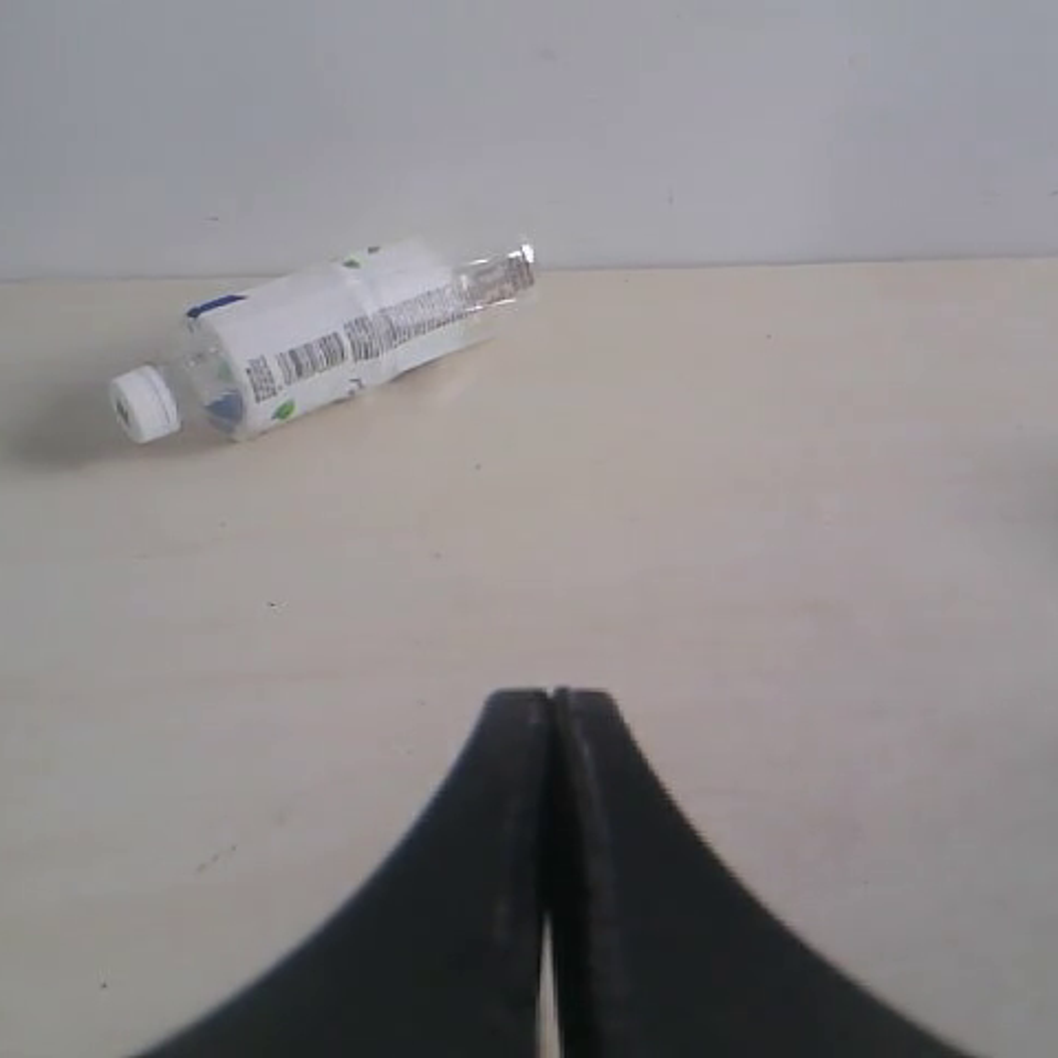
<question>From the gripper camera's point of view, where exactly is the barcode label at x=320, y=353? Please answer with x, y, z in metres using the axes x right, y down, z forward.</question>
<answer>-0.101, -0.056, 0.480</answer>
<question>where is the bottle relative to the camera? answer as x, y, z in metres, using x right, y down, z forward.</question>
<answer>-0.121, -0.054, 0.467</answer>
